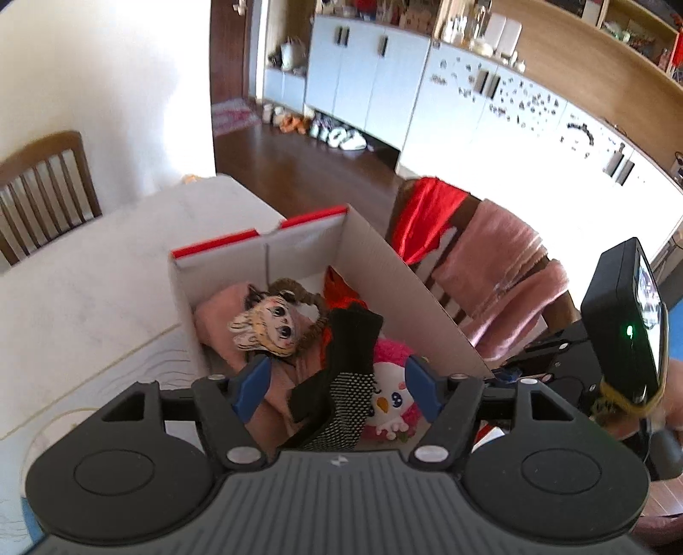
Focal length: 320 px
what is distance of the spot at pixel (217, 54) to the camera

I'd say 215.7 centimetres.

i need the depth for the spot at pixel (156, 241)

Around 42.9 centimetres.

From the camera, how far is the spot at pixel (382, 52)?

Somewhere near 162.3 centimetres.

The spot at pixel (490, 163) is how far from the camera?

Close to 156.4 centimetres.

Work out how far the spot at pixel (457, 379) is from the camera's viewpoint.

That's 9.7 centimetres.

